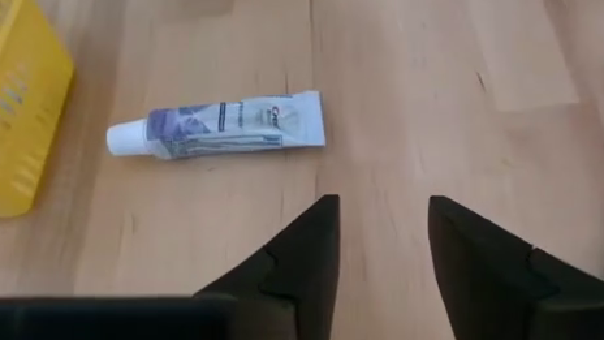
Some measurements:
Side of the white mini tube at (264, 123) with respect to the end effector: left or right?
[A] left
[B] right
A
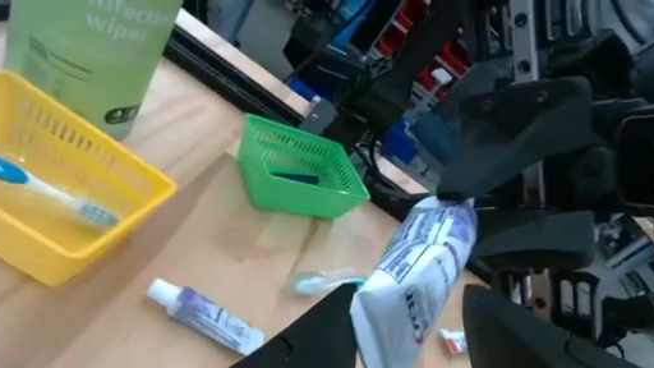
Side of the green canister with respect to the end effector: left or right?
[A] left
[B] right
A
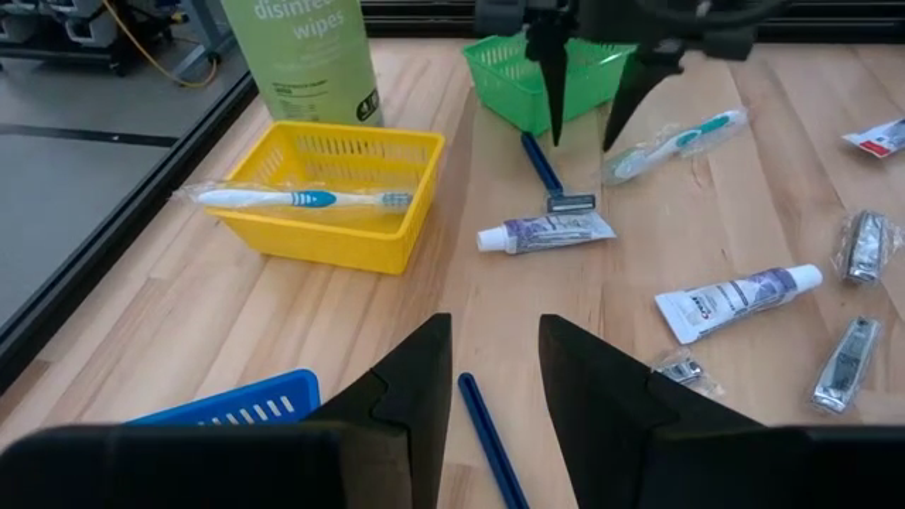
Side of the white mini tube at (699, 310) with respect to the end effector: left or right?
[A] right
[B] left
A
